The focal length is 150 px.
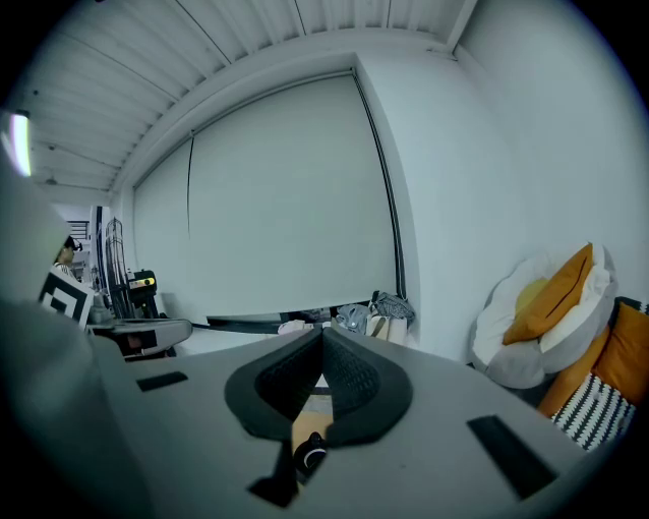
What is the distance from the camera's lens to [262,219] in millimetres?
1027

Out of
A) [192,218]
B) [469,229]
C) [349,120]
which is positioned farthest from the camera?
[192,218]

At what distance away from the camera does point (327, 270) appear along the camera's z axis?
102.4 centimetres

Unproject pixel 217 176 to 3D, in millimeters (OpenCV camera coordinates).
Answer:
(-886, -681, 1028)

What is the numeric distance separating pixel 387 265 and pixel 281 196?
33.94 inches

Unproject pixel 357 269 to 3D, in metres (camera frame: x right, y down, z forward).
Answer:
(0.221, 0.065, 1.007)

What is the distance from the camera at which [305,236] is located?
1.013 m

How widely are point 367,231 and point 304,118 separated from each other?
999 millimetres

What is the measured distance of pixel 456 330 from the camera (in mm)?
706

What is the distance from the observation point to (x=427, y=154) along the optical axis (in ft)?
2.130

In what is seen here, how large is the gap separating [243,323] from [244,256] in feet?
2.388

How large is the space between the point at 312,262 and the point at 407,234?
2.019 feet

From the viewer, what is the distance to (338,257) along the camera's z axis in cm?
101.0

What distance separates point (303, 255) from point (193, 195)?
1147 mm

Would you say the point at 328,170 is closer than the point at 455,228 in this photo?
No

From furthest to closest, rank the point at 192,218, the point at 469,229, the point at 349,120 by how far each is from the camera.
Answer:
the point at 192,218 > the point at 349,120 > the point at 469,229

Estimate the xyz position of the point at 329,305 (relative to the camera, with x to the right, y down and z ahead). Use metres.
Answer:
(0.032, 0.325, 1.050)

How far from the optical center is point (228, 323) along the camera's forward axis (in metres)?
1.349

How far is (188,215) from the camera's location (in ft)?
3.534

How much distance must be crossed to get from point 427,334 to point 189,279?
187.6cm

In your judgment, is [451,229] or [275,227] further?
[275,227]

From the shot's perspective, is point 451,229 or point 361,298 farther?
point 361,298

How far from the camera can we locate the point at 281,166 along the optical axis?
0.979 meters
